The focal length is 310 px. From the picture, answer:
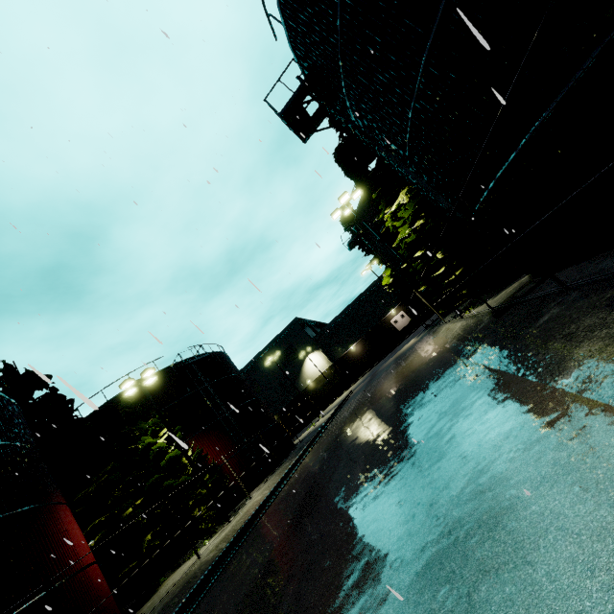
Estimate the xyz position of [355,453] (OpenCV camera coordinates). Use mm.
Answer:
(1440, 4349, 9125)

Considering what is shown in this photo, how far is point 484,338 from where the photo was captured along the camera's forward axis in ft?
29.5

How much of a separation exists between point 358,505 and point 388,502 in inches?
40.5

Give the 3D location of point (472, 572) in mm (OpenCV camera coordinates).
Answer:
(1342, 2152, 2490)

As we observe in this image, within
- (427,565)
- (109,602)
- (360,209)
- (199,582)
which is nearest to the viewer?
(427,565)

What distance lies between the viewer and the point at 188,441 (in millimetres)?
23672

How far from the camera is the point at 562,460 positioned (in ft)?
9.15

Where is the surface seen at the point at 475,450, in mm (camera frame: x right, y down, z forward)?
(2241, 1909, 4086)

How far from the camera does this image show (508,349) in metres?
6.30

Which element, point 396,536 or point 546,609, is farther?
point 396,536

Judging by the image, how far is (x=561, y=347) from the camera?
4.53 meters

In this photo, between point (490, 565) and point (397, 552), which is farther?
point (397, 552)

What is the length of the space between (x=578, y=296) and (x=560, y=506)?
16.0 feet

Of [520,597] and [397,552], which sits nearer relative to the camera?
[520,597]

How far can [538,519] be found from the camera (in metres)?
2.45

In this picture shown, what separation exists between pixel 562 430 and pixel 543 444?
24cm

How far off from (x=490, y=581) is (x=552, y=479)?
103cm

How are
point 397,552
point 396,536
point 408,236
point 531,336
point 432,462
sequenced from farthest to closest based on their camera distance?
point 408,236, point 531,336, point 432,462, point 396,536, point 397,552

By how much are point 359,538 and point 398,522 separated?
0.81 meters

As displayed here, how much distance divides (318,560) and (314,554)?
0.37 metres

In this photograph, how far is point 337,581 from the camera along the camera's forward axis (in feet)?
12.7

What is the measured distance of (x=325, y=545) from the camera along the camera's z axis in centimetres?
510

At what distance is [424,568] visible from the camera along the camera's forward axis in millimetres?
2932
